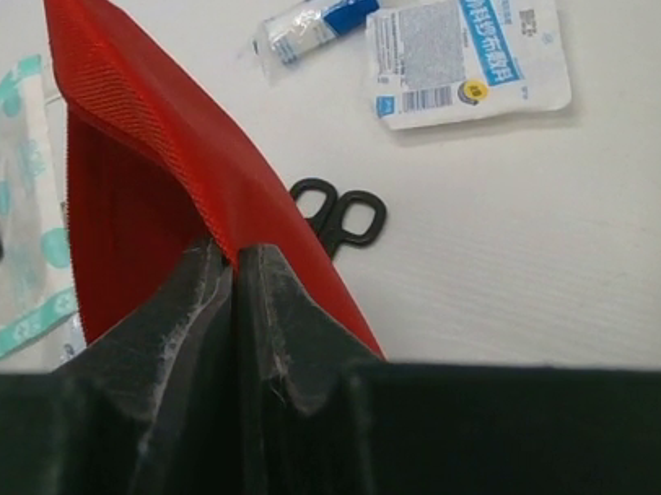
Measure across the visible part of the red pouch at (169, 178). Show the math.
True size ~ 5.2 cm
Endpoints: (70, 237), (244, 135)
Size in the image = sqrt((244 - 70)**2 + (237 - 135)**2) = 202 px
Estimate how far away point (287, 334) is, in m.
0.094
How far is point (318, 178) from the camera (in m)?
0.419
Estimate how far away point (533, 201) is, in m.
0.368
